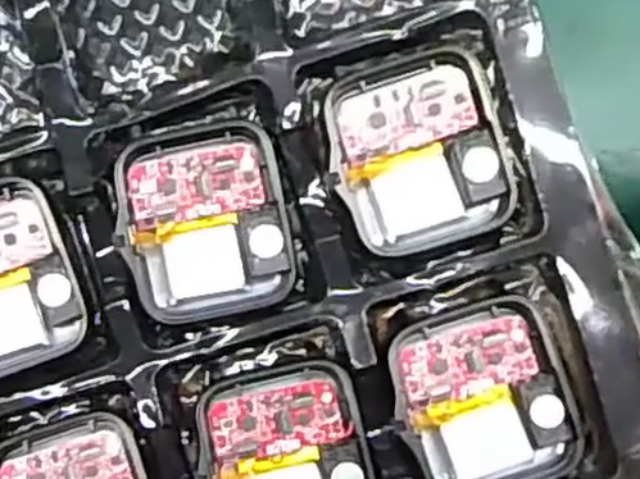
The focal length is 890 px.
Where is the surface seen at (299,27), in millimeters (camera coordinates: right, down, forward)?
(-6, -48, 216)

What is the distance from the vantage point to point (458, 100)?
8.31 inches

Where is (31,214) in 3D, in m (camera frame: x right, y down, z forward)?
(-0.067, -0.005, 0.202)

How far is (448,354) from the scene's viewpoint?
0.673ft

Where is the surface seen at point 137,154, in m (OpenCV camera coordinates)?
(-0.042, -0.019, 0.202)

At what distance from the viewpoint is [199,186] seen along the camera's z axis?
20.5 cm

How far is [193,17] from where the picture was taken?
215 millimetres

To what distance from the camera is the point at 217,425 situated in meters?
0.198

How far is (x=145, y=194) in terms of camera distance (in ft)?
0.662

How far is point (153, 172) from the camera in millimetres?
203

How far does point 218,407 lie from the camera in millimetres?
198

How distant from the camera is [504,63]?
0.212 m

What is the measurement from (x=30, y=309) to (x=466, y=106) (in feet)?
0.359
